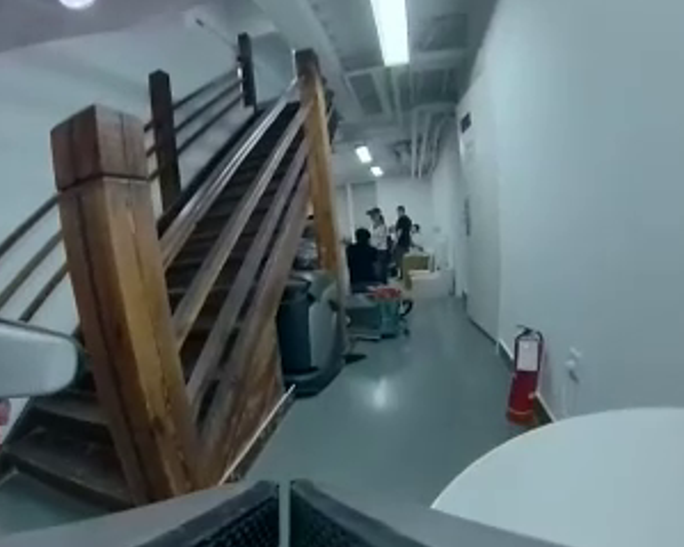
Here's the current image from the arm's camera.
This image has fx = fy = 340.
**Question:** nearer the camera? the spot at pixel (273,342) or the spot at pixel (241,225)
**Answer:** spot at pixel (241,225)

**Question:** nearer the camera? the spot at pixel (293,156) or the spot at pixel (547,207)
**Answer:** spot at pixel (547,207)

**Question:** nearer the camera? the spot at pixel (195,465) or the spot at pixel (508,239)
**Answer:** spot at pixel (195,465)

**Question:** What distance separates the spot at pixel (307,323) from the camera in m? Roughly is fine.
**Answer:** 2.1

**Question:** I'd like to know the distance between the spot at pixel (273,342) and the spot at pixel (293,156). (Unit: m) Roughly is fine.
**Answer:** 1.2

